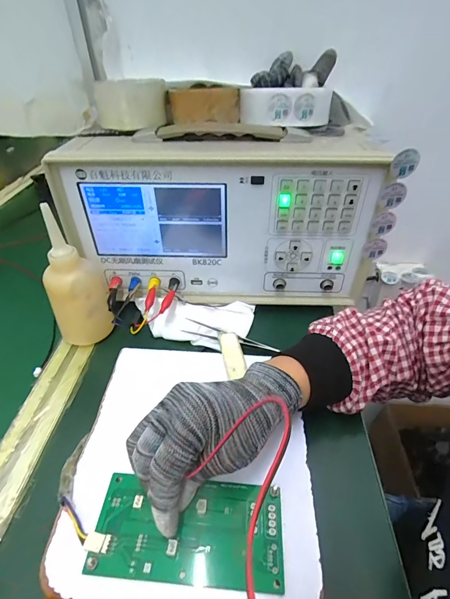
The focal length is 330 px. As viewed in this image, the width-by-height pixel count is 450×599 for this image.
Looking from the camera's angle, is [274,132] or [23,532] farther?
[274,132]

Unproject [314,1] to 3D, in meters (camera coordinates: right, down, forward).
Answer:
(0.090, -0.300, 0.335)

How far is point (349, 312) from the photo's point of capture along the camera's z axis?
1.108 feet

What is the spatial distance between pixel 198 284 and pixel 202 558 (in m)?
0.282

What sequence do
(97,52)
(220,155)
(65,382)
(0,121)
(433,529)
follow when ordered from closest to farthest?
(433,529) < (220,155) < (65,382) < (97,52) < (0,121)

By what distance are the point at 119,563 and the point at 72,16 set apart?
0.554 m

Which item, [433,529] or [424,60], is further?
[424,60]

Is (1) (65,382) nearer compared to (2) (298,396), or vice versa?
(2) (298,396)

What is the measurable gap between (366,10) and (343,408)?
14.16 inches

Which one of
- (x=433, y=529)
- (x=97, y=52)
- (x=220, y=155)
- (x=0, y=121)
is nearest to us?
(x=433, y=529)

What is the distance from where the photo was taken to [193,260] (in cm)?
40.7

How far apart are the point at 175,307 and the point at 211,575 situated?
266 millimetres

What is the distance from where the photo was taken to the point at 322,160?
0.318 metres

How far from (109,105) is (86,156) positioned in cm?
9.4

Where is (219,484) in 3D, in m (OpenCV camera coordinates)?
(-0.005, 0.147, 0.265)

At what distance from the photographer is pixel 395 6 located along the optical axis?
273mm

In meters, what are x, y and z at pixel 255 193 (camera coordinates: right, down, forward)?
(0.032, -0.112, 0.351)

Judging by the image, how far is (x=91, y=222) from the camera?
38.0 cm

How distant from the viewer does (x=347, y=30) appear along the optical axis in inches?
14.13

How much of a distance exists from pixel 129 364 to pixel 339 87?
20.59 inches

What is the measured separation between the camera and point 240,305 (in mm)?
427

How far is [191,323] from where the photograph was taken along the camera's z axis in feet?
1.333

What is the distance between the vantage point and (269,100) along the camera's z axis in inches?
14.36
